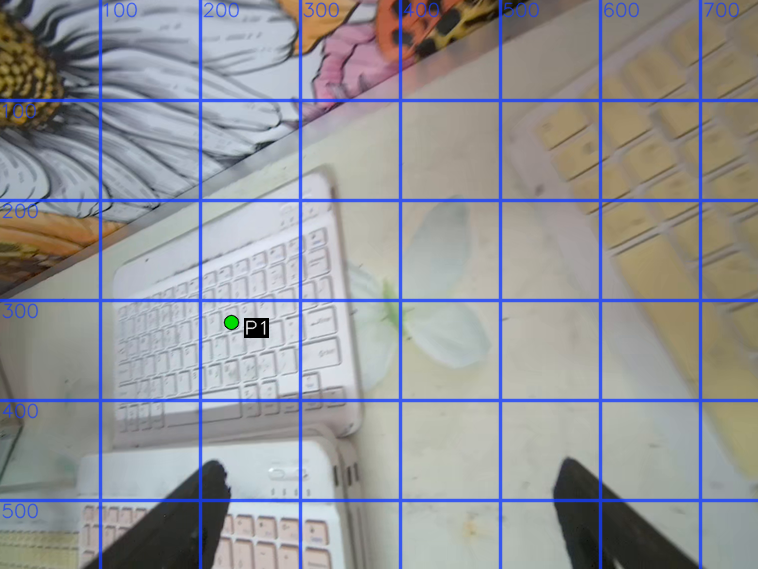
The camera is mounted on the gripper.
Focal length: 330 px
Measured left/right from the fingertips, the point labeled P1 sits 4.6 in left.
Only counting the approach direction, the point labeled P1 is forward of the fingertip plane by 5.6 in.
